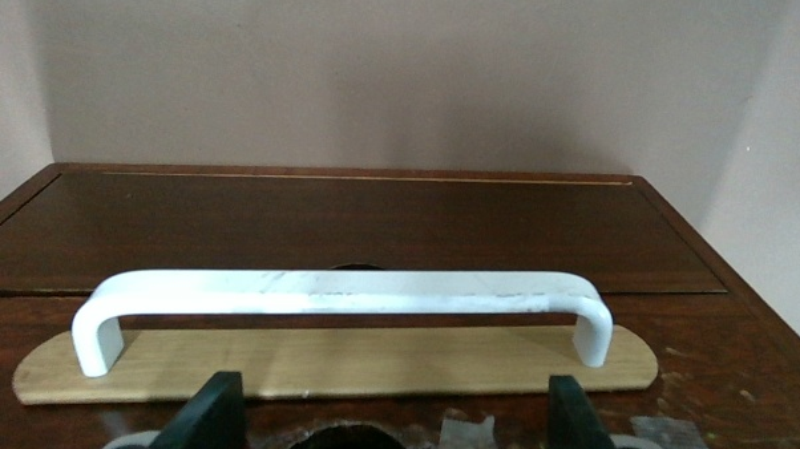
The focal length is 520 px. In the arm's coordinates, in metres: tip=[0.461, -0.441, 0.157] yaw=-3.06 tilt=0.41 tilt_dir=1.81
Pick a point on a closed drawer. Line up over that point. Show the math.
Closed drawer: at (332, 230)
Where the gripper would land: (397, 402)
Error right in the image ≈ -0.029 m
Error up in the image ≈ 0.005 m
Image right, in the arm's axes = (cos(yaw), sin(yaw)) = (cos(-3.06), sin(-3.06)) = (-0.997, -0.082)
Image up, in the arm's axes = (-sin(yaw), cos(yaw)) = (0.082, -0.997)
Move = error right × image right + error up × image up = -0.029 × (-0.997, -0.082) + 0.005 × (0.082, -0.997) = (0.029, -0.003) m
New position = tip + move = (0.461, -0.441) + (0.029, -0.003) = (0.490, -0.444) m
Distance to move = √(0.029² + (-0.003)²) = 0.029 m
Lined up to begin with (within 0.02 m)? 0.029 ≥ 0.02, so no
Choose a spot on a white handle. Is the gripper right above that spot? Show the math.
White handle: at (340, 291)
Where the gripper would land: (397, 402)
Error right in the image ≈ -0.014 m
Error up in the image ≈ 0.040 m
Image right, in the arm's axes = (cos(yaw), sin(yaw)) = (cos(-3.06), sin(-3.06)) = (-0.997, -0.082)
Image up, in the arm's axes = (-sin(yaw), cos(yaw)) = (0.082, -0.997)
Move = error right × image right + error up × image up = -0.014 × (-0.997, -0.082) + 0.040 × (0.082, -0.997) = (0.017, -0.039) m
New position = tip + move = (0.461, -0.441) + (0.017, -0.039) = (0.478, -0.480) m
Distance to move = √(0.017² + (-0.039)²) = 0.043 m
Lined up (within 0.02 m)? 0.043 ≥ 0.02, so no
